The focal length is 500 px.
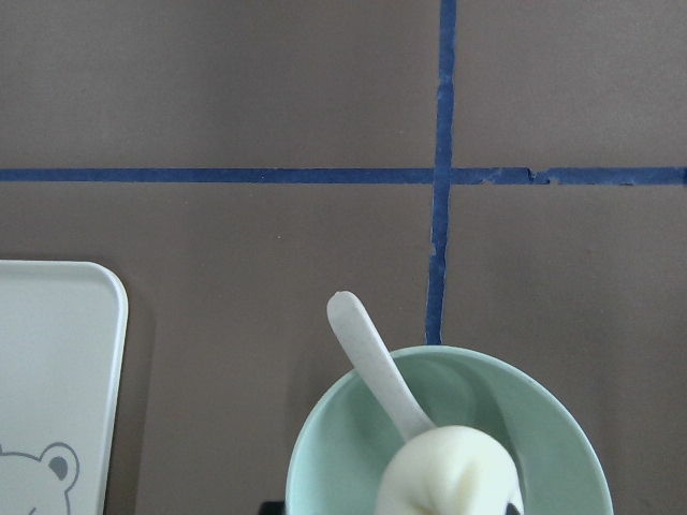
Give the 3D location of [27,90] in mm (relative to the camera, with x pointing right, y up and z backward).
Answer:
(-248, 129, -385)

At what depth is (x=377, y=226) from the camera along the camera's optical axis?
29.7 cm

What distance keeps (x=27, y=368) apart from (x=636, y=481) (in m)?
0.375

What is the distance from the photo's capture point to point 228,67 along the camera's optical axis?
1.125 feet

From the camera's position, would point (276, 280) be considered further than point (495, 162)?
Yes

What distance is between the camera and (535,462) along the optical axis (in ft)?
0.768

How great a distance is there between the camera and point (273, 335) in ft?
0.991

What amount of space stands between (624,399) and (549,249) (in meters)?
0.085

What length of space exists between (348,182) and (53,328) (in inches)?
8.88

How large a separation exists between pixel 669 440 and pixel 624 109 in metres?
0.175

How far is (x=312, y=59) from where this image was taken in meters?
0.327

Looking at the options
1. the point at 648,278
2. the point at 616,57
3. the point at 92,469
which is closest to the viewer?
the point at 648,278

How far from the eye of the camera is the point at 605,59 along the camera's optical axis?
28.2 cm

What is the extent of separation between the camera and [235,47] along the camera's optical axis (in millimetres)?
344

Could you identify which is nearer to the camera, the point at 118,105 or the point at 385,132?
the point at 385,132

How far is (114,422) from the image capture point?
31.6 centimetres

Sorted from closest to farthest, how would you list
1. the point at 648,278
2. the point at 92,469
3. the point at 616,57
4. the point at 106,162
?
the point at 648,278 → the point at 616,57 → the point at 92,469 → the point at 106,162

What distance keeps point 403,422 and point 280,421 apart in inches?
3.64

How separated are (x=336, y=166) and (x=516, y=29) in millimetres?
135

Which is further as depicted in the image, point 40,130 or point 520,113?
point 40,130

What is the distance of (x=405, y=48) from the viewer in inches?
12.31

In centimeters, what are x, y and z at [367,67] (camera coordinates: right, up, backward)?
(1.5, 12.1, -31.7)

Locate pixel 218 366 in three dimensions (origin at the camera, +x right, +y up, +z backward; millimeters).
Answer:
(-78, -68, -307)
